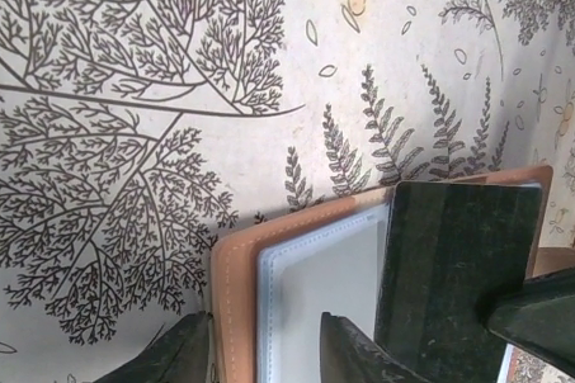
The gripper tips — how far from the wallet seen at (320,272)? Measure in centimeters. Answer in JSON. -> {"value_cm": 3.1}
